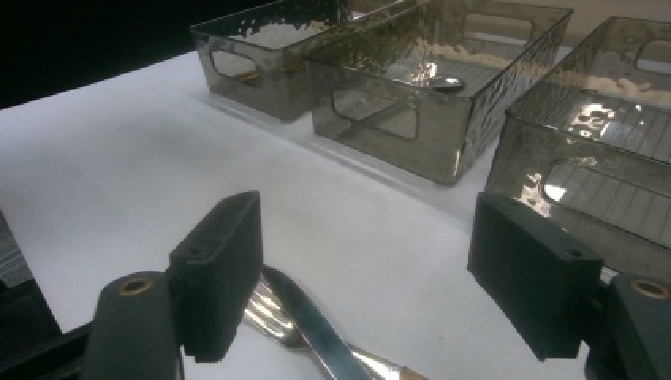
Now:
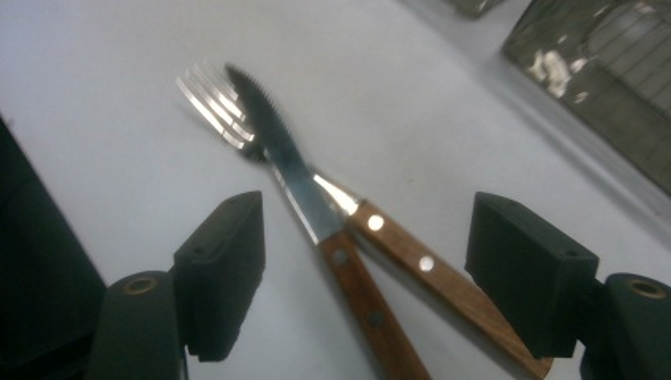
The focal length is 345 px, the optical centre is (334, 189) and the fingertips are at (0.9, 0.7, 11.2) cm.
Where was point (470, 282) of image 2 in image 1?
out of view
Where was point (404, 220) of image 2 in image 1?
out of view
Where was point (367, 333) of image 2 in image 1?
out of view
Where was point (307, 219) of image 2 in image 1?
out of view
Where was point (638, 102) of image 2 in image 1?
[611, 228]
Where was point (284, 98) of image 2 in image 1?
[311, 283]
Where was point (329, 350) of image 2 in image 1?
out of view
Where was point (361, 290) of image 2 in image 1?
out of view
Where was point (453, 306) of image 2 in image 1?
out of view
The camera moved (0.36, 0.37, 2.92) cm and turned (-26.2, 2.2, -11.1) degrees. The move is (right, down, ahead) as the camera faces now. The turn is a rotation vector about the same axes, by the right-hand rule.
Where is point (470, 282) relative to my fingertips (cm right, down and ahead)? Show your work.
Match in image 1: out of view, so can't triangulate
Estimated depth ≈ 14.2 cm
Right of the camera = (x - centre x) · depth / focal length = (470 - 334) · 14.2 / 345 = 5.6 cm
Down from the camera = (y - centre y) · depth / focal length = (282 - 189) · 14.2 / 345 = 3.8 cm
Offset = (right, down, depth) - fingertips = (5.6, 3.8, 14.2) - (0.9, 0.7, 11.2) = (4.7, 3.1, 3.0) cm
Between the fingers? no
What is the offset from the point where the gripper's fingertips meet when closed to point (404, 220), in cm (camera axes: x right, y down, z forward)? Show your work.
Match in image 1: out of view, so can't triangulate
Estimated depth ≈ 16.4 cm
Right of the camera = (x - centre x) · depth / focal length = (404 - 334) · 16.4 / 345 = 3.3 cm
Down from the camera = (y - centre y) · depth / focal length = (220 - 189) · 16.4 / 345 = 1.5 cm
Offset = (right, down, depth) - fingertips = (3.3, 1.5, 16.4) - (0.9, 0.7, 11.2) = (2.4, 0.8, 5.2) cm
Between the fingers? no
